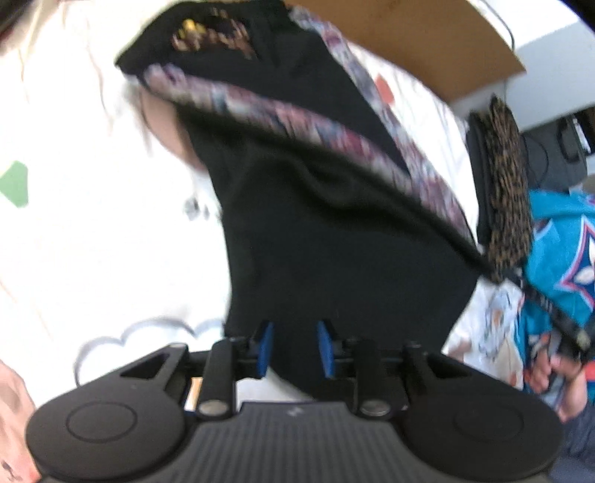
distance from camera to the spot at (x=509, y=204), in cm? 34.5 cm
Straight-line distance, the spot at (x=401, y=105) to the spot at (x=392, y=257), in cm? 24.2 cm
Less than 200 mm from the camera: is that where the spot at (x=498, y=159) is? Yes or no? No
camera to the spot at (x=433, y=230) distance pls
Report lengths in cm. 28.1 cm
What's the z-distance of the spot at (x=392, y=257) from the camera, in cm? 26.0 cm
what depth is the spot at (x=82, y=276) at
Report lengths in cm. 15.1 cm
